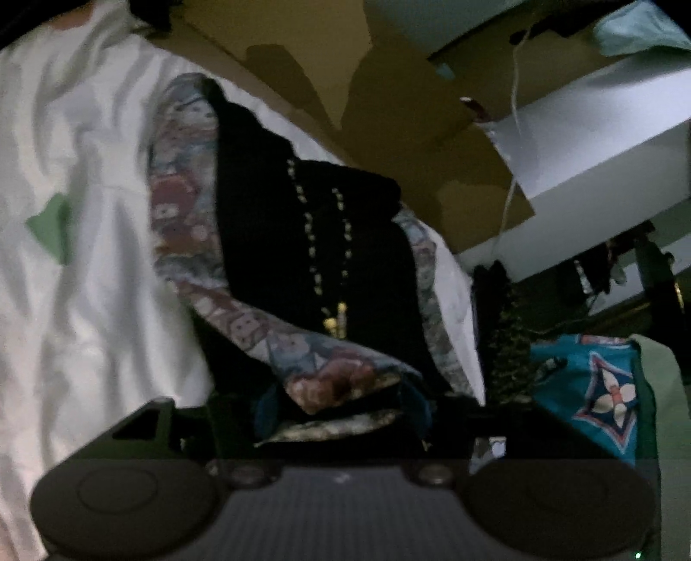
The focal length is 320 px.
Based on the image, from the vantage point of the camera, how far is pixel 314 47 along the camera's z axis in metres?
0.383

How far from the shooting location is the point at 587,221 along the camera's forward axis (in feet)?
1.781

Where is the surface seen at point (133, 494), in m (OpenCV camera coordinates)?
(-0.045, 0.041, 0.047)

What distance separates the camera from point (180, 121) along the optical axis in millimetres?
184

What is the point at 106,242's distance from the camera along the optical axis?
0.166 m

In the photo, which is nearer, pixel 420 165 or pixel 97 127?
pixel 97 127

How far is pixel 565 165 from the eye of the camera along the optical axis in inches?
19.47

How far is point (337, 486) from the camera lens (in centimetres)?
5.7

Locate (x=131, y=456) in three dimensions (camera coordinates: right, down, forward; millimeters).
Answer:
(-54, 39, 61)

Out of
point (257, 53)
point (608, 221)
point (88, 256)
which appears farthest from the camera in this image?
point (608, 221)

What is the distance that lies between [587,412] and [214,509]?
28.81 inches

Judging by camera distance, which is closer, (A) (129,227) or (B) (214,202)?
(A) (129,227)

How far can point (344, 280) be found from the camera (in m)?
0.315

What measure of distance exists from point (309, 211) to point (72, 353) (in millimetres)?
236

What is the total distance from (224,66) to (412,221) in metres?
0.381

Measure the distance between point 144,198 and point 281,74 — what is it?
0.375m

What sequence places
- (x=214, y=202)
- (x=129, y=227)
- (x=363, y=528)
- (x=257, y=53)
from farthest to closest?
1. (x=257, y=53)
2. (x=214, y=202)
3. (x=129, y=227)
4. (x=363, y=528)

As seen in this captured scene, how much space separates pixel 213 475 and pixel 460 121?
1.855ft

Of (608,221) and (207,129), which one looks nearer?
(207,129)

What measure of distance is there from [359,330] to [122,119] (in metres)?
0.302

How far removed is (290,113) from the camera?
17.42 inches

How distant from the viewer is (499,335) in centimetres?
53.9

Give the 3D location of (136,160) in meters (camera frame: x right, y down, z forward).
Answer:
(-0.166, -0.114, 0.196)
